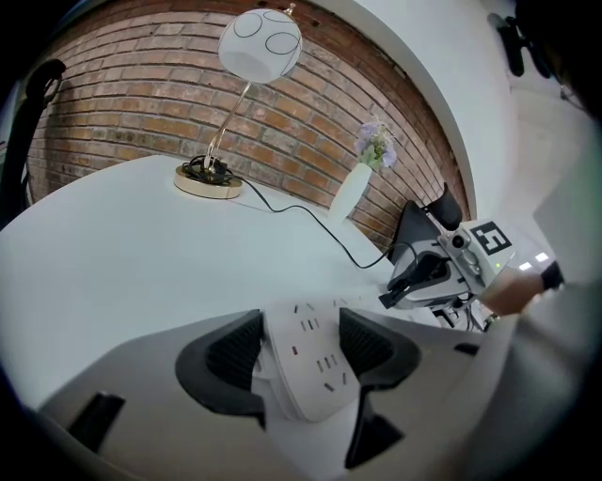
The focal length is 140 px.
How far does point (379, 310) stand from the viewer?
5.49 inches

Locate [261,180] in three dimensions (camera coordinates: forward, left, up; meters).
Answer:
(0.471, 0.142, 0.210)

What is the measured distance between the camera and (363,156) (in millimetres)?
377

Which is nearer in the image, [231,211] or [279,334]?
[279,334]

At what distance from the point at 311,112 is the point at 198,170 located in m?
0.40

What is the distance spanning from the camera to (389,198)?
0.65 metres

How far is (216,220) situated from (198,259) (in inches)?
3.43

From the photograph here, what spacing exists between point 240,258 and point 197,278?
5.5cm

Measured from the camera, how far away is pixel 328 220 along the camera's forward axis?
47.5cm

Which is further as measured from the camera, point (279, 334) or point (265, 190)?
point (265, 190)

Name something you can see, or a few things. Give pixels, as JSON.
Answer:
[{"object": "lamp", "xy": [261, 42]}]

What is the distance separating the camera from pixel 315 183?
525mm

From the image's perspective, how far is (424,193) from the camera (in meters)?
0.68

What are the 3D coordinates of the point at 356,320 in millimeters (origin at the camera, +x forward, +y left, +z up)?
(70, -31, -45)

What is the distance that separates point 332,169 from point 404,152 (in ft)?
1.28

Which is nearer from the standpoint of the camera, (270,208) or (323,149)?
(270,208)

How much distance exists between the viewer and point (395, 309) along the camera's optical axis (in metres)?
0.15

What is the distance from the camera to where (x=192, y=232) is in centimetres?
15.3
